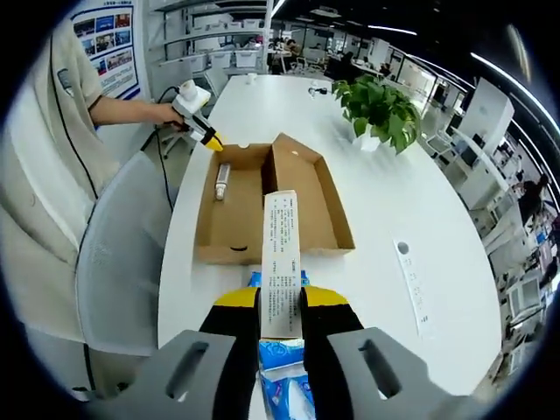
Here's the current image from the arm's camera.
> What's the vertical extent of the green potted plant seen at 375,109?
approximately 27.6 centimeters
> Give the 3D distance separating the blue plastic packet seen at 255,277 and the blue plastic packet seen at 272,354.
approximately 14.0 centimeters
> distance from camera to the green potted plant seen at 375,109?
approximately 50.0 centimeters
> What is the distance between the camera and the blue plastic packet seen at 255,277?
approximately 30.2 centimeters
